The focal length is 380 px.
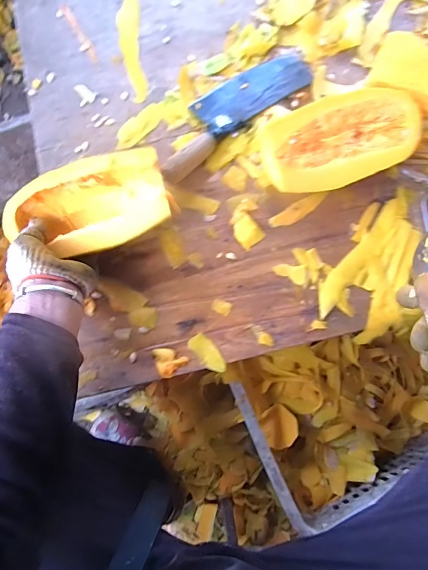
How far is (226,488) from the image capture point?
69.9cm

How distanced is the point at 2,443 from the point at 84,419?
48.2 centimetres

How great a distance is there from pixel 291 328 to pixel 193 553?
262mm

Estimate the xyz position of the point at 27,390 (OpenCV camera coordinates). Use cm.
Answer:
(-16.8, 9.5, 33.7)

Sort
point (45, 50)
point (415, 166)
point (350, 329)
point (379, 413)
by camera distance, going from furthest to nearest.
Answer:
point (379, 413), point (45, 50), point (415, 166), point (350, 329)

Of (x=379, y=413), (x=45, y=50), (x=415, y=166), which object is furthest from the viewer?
(x=379, y=413)

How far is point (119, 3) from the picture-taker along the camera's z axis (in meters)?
0.61

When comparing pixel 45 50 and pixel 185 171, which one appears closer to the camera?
pixel 185 171

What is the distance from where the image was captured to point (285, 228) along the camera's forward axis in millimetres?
504

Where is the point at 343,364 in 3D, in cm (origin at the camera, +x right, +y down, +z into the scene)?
(20.6, 12.7, 61.2)

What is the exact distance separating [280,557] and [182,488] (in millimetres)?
351

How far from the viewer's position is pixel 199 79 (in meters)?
0.56

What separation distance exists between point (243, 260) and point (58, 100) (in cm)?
37.0

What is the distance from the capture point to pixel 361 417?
1.974ft

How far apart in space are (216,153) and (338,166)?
0.16 meters

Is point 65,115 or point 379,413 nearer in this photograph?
point 65,115

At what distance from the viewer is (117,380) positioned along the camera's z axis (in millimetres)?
457

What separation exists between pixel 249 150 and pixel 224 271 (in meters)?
0.17

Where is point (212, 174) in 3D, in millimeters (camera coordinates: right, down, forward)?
(-2, -151, 524)

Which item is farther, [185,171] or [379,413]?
[379,413]

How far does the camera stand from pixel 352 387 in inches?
24.18

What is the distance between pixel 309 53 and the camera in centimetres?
57.1

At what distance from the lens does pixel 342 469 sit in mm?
578
